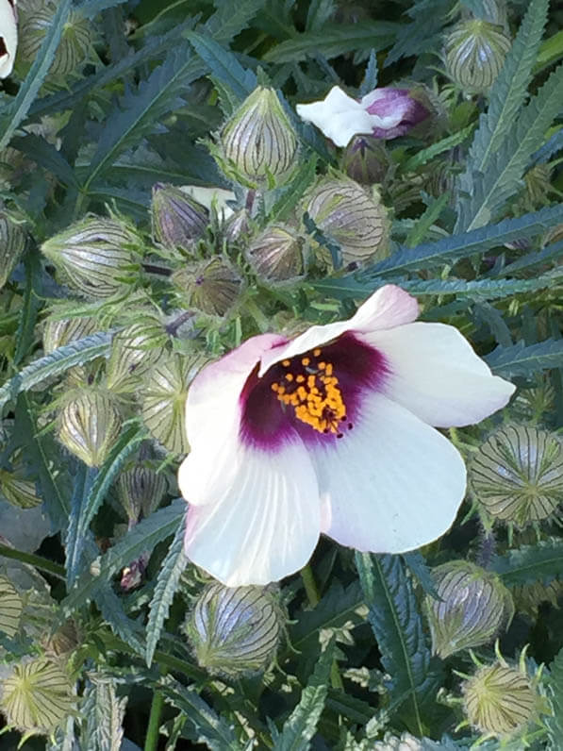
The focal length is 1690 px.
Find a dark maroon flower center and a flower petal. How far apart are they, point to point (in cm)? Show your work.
Dark maroon flower center: at (310, 392), depth ≈ 34.6 cm
Flower petal: at (389, 481), depth ≈ 34.2 cm
Offset in the image plane ≈ 2.4 cm
Depth offset = 34.6 - 34.2 = 0.4 cm
Distance = sqrt(offset in the image plane^2 + depth offset^2) = sqrt(2.4^2 + 0.4^2) = 2.4 cm
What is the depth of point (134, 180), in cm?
44.1
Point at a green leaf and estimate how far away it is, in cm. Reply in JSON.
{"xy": [399, 636], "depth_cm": 39.2}
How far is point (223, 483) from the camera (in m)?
0.328
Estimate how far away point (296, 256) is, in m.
0.319
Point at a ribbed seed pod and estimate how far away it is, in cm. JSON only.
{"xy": [258, 141], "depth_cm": 34.0}
